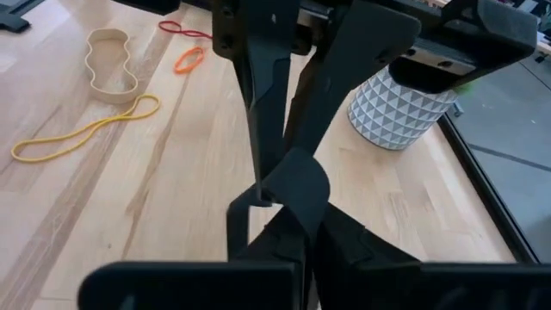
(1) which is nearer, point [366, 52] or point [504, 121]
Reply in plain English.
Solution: Between point [366, 52] and point [504, 121], the one that comes first in depth is point [366, 52].
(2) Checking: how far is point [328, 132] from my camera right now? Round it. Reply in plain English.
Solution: From the lens, point [328, 132] is about 0.44 m away.
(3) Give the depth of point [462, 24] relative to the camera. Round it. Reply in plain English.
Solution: The camera is separated from point [462, 24] by 0.11 m.
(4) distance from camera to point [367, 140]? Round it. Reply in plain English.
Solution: The image puts point [367, 140] at a depth of 0.45 m.
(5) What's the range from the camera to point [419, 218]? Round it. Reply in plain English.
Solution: The camera is separated from point [419, 218] by 0.38 m.
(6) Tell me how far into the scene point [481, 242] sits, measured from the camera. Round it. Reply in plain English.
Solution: Point [481, 242] has a depth from the camera of 0.39 m.
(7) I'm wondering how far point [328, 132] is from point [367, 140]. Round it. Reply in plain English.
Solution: Straight-line distance, point [367, 140] to point [328, 132]: 0.07 m.
